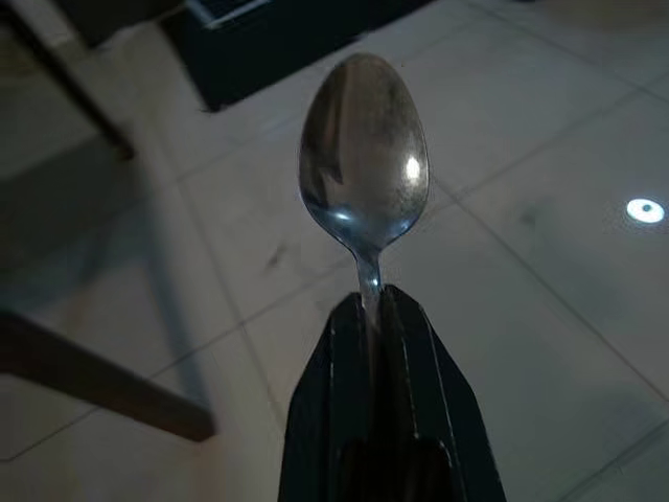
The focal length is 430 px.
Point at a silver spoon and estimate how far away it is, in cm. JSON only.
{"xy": [363, 152], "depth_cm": 12.0}
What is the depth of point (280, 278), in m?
0.965
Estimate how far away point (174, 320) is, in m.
0.976
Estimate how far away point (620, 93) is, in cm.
101.1
